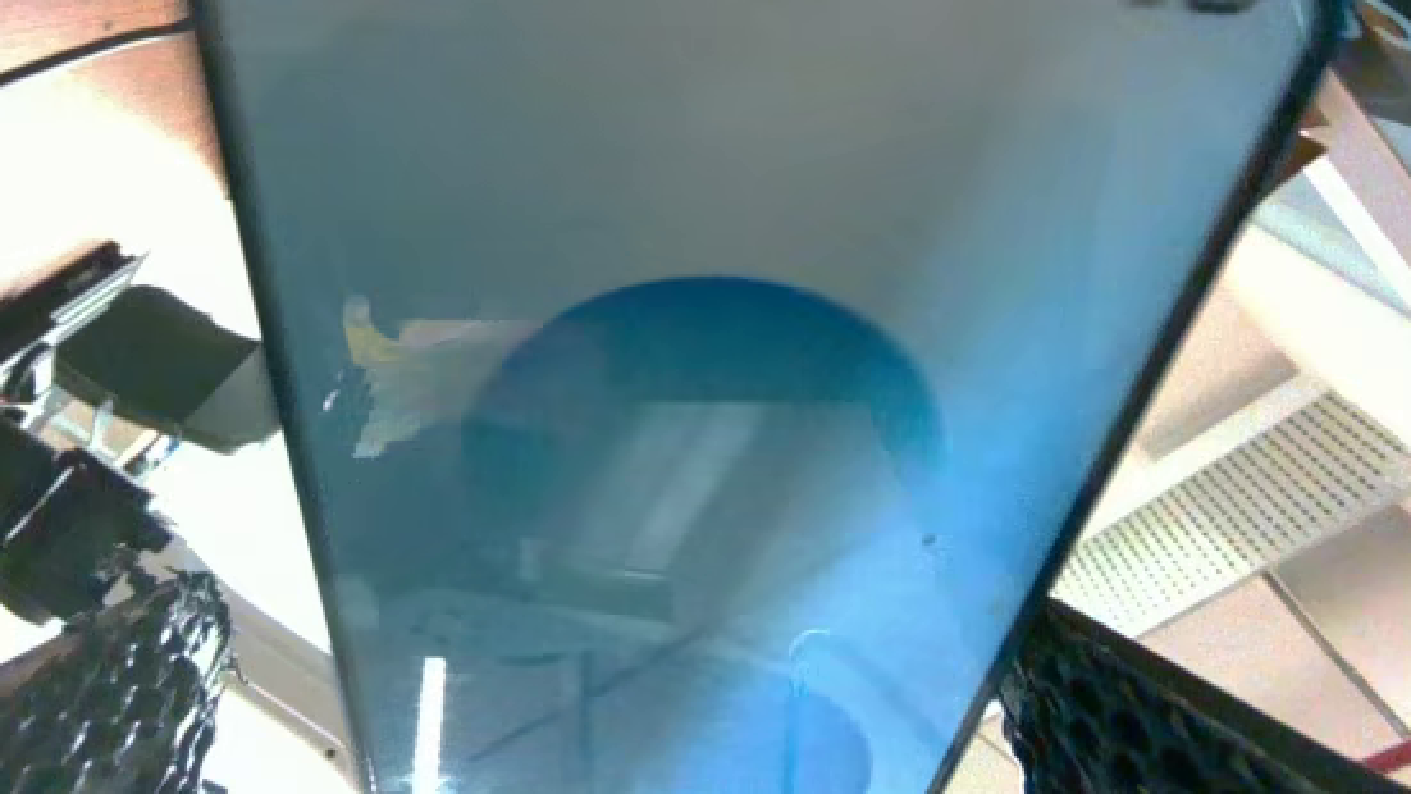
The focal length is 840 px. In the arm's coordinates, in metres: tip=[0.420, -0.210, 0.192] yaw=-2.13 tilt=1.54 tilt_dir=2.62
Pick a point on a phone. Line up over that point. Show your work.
Phone: at (746, 172)
Going straight down, the gripper lands at: (617, 634)
Offset right in the image ≈ 0.048 m
Offset up in the image ≈ 0.011 m
Image right, in the arm's axes = (cos(yaw), sin(yaw)) = (cos(-2.13), sin(-2.13)) = (-0.531, -0.848)
Image up, in the arm's axes = (-sin(yaw), cos(yaw)) = (0.848, -0.531)
Move = offset right · image right + offset up · image up = 0.048 · (-0.531, -0.848) + 0.011 · (0.848, -0.531) = (-0.016, -0.047) m
Target = tip + move = (0.420, -0.210) + (-0.016, -0.047) = (0.404, -0.257) m
Distance to move = √((-0.016)² + (-0.047)²) = 0.050 m
Already lined up (within 0.02 m)? 0.050 ≥ 0.02, so no
